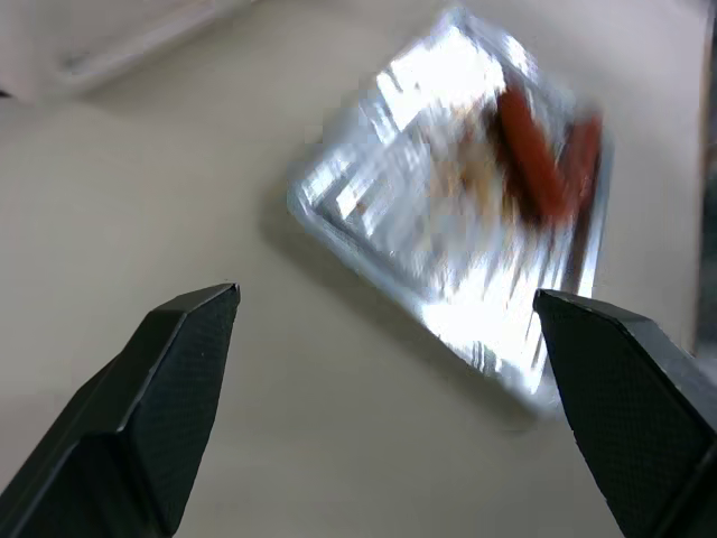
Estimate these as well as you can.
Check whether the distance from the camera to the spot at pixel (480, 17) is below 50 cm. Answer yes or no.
yes

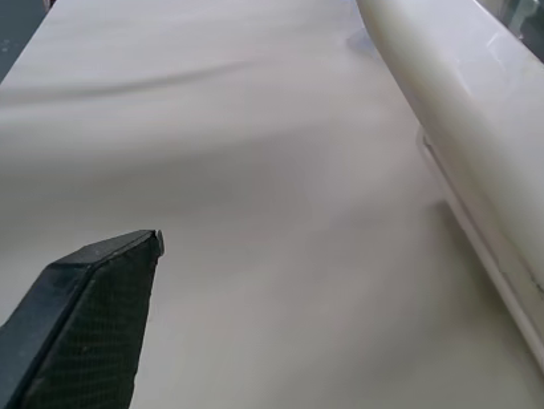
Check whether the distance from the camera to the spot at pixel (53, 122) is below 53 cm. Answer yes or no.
yes

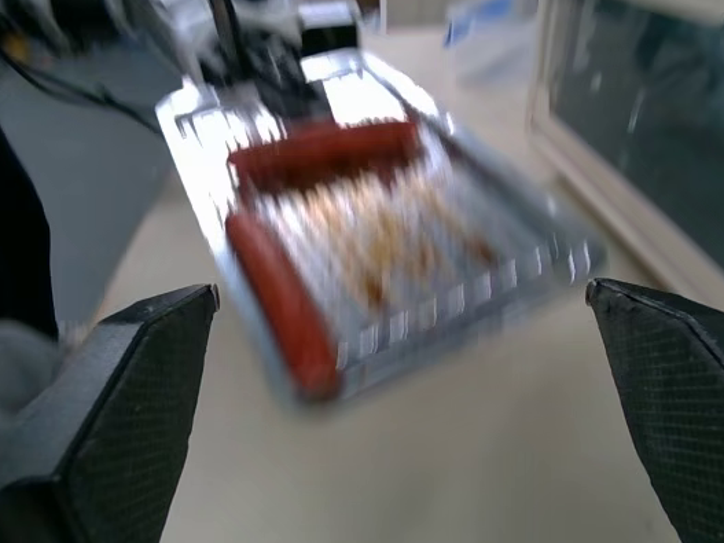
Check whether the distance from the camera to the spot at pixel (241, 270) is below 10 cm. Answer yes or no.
no

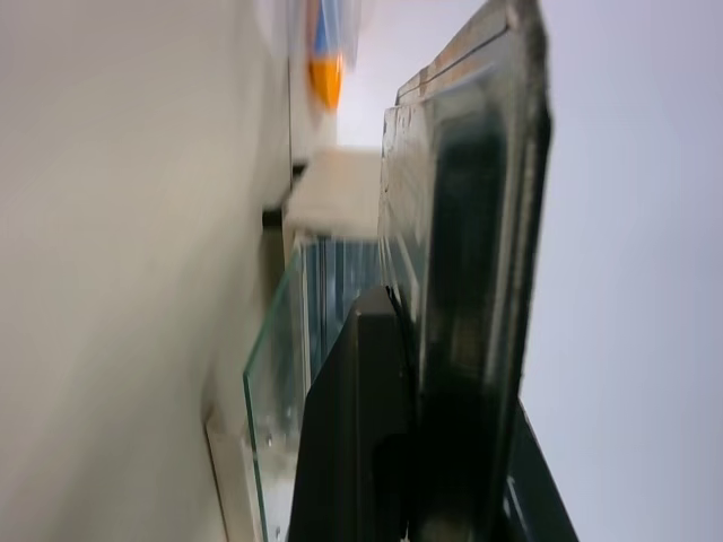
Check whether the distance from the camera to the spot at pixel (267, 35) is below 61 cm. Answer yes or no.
yes

